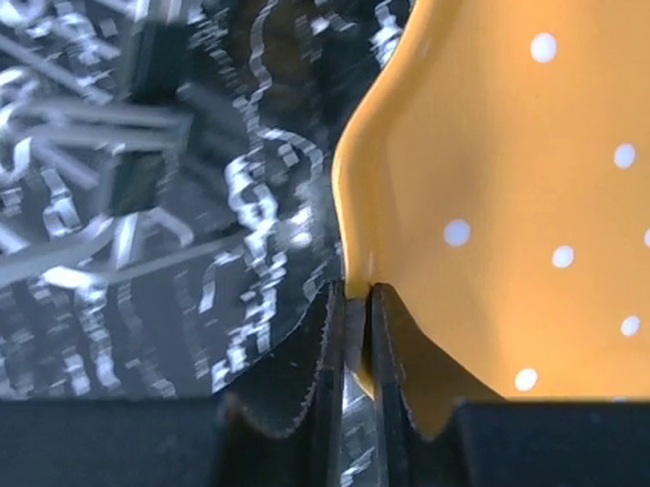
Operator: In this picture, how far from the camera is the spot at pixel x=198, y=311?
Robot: Relative to the camera, the spot at pixel x=198, y=311 sits at a depth of 37.0 centimeters.
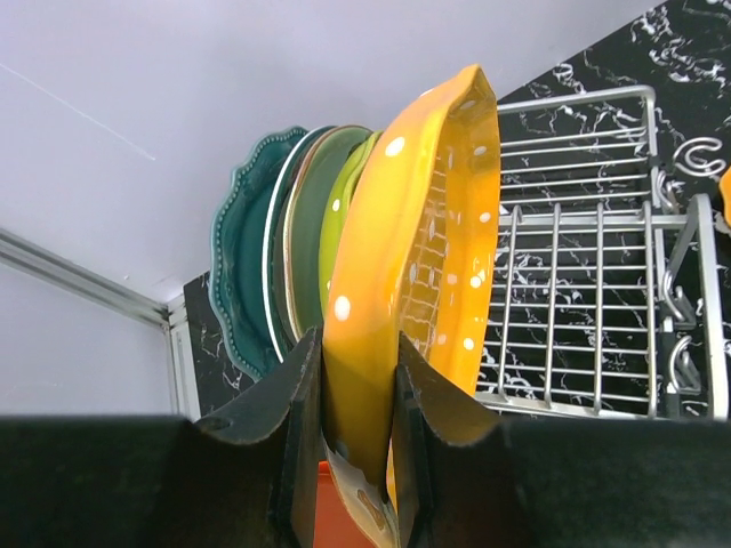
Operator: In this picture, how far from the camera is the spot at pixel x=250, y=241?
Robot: Relative to the camera, the spot at pixel x=250, y=241 sits at a depth of 29.7 centimeters.
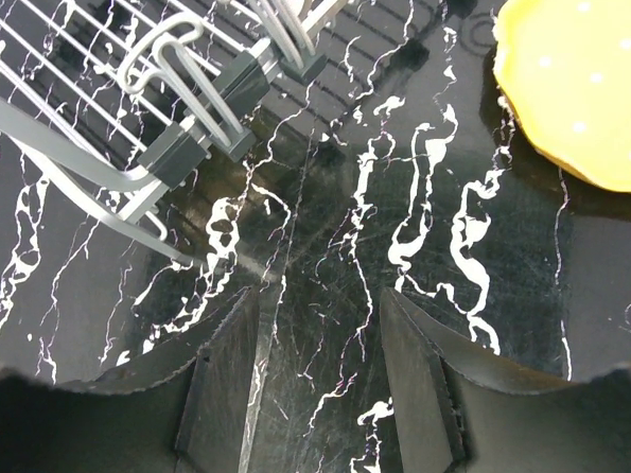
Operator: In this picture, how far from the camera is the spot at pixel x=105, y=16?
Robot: Relative to the camera, the spot at pixel x=105, y=16 sits at a depth of 36.8 centimeters.
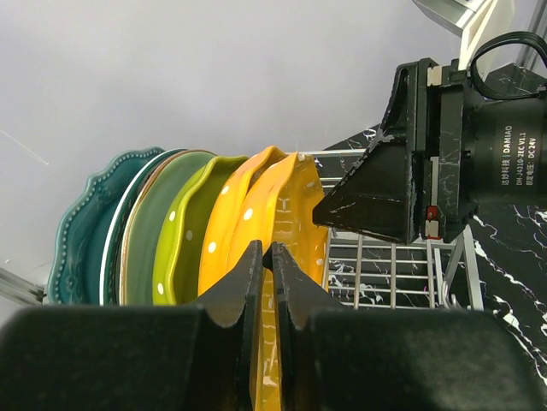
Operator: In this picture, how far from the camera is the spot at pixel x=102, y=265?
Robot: Relative to the camera, the spot at pixel x=102, y=265 sits at a depth of 20.2 centimeters.
